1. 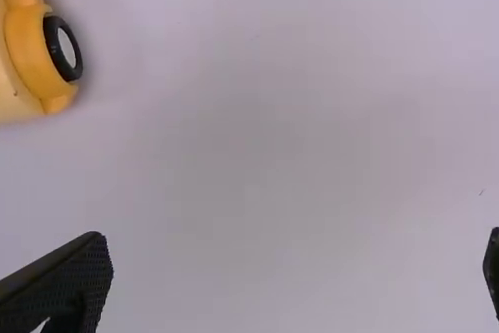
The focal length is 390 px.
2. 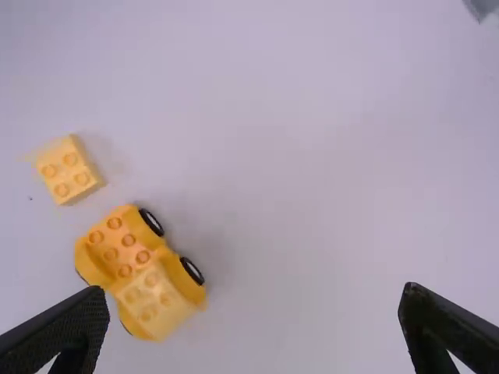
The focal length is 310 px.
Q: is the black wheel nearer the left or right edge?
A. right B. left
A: B
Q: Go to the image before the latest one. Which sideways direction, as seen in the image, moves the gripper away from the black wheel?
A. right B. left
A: A
